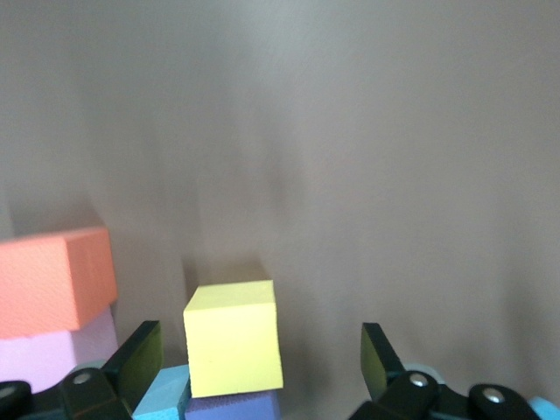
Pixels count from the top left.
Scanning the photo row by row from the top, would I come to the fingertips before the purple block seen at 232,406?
yes
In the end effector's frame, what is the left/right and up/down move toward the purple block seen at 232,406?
2.3 centimeters left and 6.9 centimeters down
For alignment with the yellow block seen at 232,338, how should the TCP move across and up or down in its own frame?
2.3 centimeters left and 2.4 centimeters down
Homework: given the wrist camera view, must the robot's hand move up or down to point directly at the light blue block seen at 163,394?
down
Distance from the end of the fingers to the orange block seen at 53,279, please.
about 14.4 centimeters
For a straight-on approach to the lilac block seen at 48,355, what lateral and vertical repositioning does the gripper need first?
14.2 centimeters left and 3.5 centimeters down
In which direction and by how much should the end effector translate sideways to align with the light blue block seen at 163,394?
7.3 centimeters left
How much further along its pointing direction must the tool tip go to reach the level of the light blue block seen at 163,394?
about 6.5 centimeters
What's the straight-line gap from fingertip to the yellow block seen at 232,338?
about 6.4 centimeters
